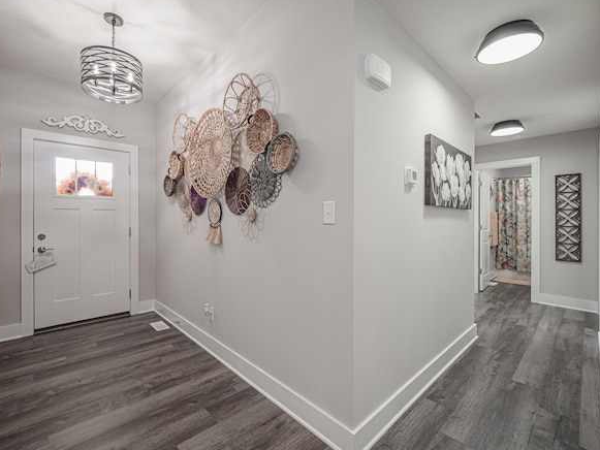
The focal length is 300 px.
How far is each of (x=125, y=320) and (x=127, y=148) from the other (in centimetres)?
201

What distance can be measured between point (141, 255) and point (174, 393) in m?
2.12

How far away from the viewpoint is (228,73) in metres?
2.39

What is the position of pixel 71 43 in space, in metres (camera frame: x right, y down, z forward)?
(-1.95, -1.55, 2.47)

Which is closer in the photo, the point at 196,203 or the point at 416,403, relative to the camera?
the point at 416,403

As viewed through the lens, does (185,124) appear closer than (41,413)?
No

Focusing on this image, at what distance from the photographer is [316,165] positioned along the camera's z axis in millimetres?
1707

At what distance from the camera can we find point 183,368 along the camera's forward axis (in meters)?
2.34

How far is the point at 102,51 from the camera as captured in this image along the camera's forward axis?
2053 millimetres

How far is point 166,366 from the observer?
2.37 m

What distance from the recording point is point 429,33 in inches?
79.1

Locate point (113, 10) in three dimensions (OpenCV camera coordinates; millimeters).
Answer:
(-1337, -1531, 2071)

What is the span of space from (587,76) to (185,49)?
3448mm

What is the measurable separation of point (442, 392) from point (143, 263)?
3.38 meters

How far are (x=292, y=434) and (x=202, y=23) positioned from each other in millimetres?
2832

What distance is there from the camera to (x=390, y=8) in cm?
175

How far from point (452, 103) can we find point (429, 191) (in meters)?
1.00

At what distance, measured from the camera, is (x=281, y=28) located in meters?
1.92

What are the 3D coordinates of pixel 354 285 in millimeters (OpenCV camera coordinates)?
(274, 304, 1545)

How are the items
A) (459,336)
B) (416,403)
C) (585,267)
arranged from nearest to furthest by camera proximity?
(416,403)
(459,336)
(585,267)

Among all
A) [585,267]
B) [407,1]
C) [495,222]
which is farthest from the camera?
[495,222]

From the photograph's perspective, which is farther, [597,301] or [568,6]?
[597,301]

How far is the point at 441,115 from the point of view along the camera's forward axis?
2.42 m
